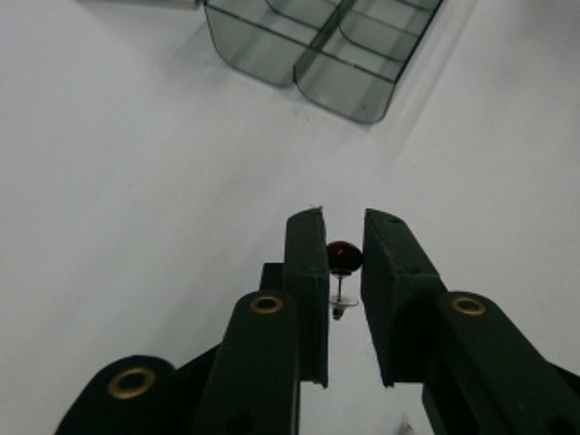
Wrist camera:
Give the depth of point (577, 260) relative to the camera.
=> Point (577, 260) has a depth from the camera of 21.8 cm.
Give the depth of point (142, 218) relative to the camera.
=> Point (142, 218) has a depth from the camera of 23.0 cm.
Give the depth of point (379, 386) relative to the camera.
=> Point (379, 386) has a depth from the camera of 19.4 cm.
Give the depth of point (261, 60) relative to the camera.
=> Point (261, 60) has a depth from the camera of 24.9 cm.
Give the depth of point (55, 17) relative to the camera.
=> Point (55, 17) has a depth from the camera of 29.1 cm.
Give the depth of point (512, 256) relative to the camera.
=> Point (512, 256) has a depth from the camera of 21.9 cm.
